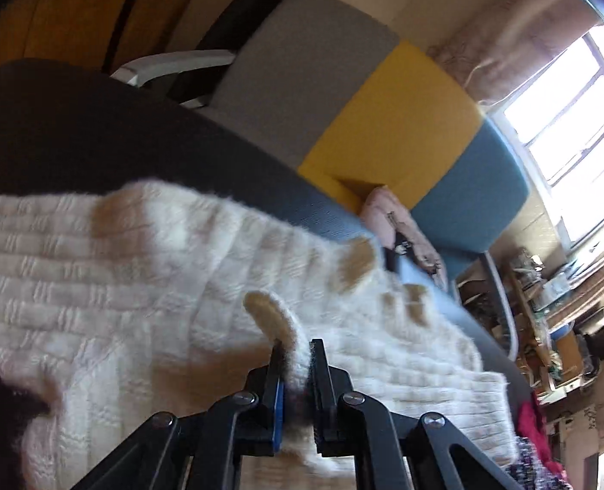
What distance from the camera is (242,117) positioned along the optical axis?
0.78 m

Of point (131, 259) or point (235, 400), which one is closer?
point (235, 400)

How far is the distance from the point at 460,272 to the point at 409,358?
0.93 metres

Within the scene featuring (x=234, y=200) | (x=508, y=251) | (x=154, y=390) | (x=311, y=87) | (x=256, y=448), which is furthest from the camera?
(x=508, y=251)

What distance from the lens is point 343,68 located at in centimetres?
66.8

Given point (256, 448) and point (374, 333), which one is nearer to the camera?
point (256, 448)

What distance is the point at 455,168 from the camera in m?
0.77

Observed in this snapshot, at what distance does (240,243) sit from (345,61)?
0.76 m

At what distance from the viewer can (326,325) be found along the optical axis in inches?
7.39

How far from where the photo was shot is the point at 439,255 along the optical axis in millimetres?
935

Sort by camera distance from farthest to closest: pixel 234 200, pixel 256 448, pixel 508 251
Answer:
pixel 508 251, pixel 234 200, pixel 256 448

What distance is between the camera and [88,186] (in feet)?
0.56

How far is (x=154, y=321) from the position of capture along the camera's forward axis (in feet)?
0.40

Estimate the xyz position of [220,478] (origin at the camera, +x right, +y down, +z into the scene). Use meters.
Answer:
(-0.019, 0.053, 0.041)

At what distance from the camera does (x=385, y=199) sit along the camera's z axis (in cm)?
80.7

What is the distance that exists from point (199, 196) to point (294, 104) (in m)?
0.69

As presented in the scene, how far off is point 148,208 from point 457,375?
0.34 meters

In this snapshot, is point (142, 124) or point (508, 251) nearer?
point (142, 124)

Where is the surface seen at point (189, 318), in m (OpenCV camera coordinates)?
(-0.063, 0.040, 0.134)

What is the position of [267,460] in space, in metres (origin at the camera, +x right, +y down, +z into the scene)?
(-0.020, 0.122, 0.113)

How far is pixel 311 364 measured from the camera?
106 mm

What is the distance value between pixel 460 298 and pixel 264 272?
1607 mm

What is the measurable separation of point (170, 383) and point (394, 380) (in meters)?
0.17
